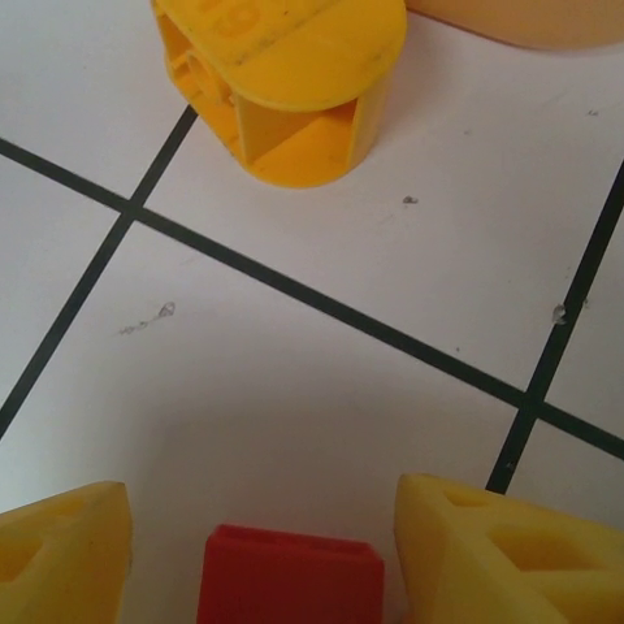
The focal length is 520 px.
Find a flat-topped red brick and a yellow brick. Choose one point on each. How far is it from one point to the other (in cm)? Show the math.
Flat-topped red brick: pixel (289, 573), depth ≈ 8.9 cm
Yellow brick: pixel (282, 92), depth ≈ 9.3 cm
Offset across the image ≈ 8.6 cm
Depth offset = 9.3 − 8.9 = 0.4 cm
Distance = √(offset across the image² + depth offset²) = √(8.6² + 0.4²) = 8.6 cm
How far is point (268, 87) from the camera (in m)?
0.09
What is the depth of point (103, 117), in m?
0.13
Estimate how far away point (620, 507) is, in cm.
10.1
